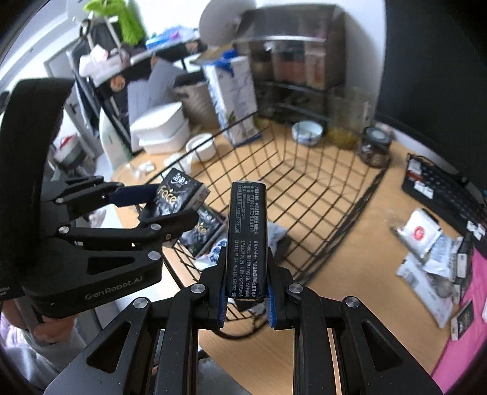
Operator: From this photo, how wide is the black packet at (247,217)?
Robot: roughly 2.1 centimetres
